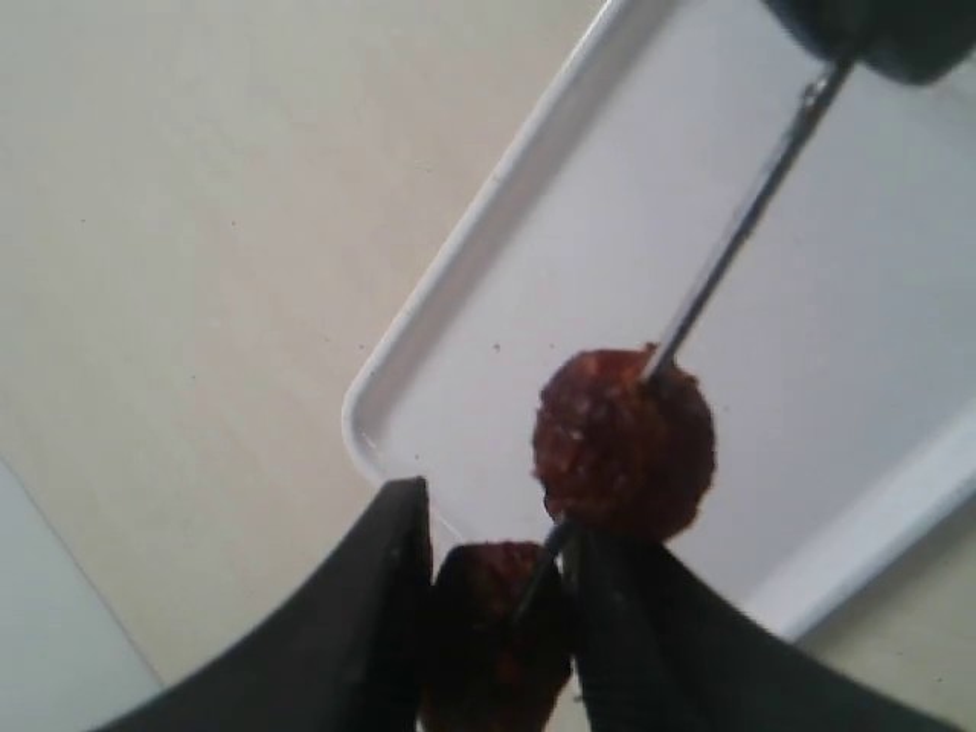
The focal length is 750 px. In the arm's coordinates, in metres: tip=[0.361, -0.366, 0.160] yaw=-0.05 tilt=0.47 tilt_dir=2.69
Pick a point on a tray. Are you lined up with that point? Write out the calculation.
Tray: pixel (831, 349)
Going straight down, the gripper lands at: (496, 532)
Offset right in the picture ≈ 0.046 m
Offset up in the picture ≈ 0.001 m
Picture right, in the arm's axes = (cos(yaw), sin(yaw)) = (cos(-0.05), sin(-0.05)) = (0.999, -0.050)
Picture up, in the arm's axes = (-sin(yaw), cos(yaw)) = (0.050, 0.999)
Move = offset right × picture right + offset up × picture up = 0.046 × (0.999, -0.050) + 0.001 × (0.050, 0.999) = (0.046, -0.001) m
New position = tip + move = (0.361, -0.366) + (0.046, -0.001) = (0.407, -0.367) m
Length of the move = √(0.046² + (-0.001)²) = 0.046 m
Lined up (within 0.02 m)? 0.046 ≥ 0.02, so no
